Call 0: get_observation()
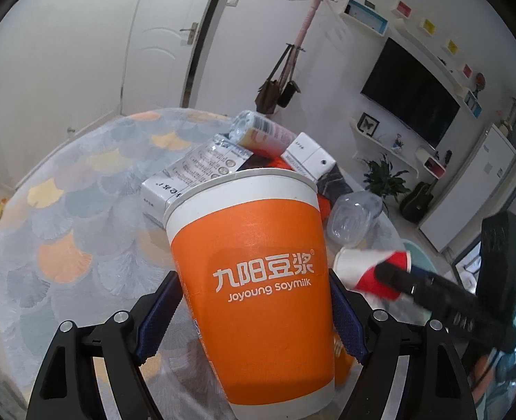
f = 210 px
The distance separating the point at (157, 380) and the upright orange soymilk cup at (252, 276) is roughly 11 cm.
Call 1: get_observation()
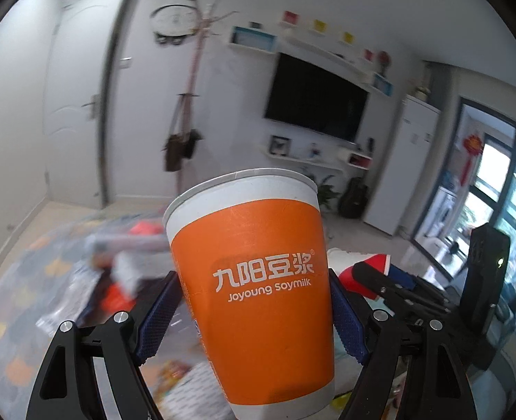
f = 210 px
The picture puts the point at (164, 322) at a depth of 8 cm.
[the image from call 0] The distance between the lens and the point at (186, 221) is 9 cm.
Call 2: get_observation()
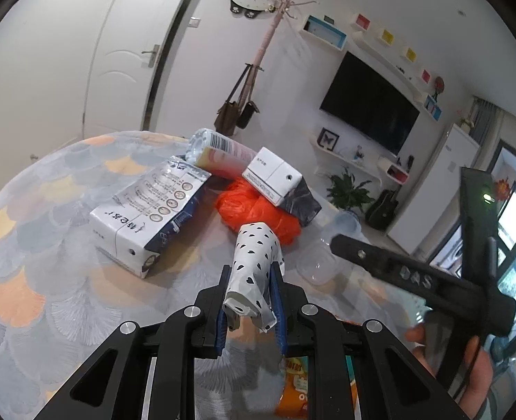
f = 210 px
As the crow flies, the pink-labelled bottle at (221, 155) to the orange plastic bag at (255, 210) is 9 cm.
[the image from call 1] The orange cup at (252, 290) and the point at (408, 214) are 299 cm apart.
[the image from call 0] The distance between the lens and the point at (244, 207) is 9 cm.
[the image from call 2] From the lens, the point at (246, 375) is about 12 cm away.
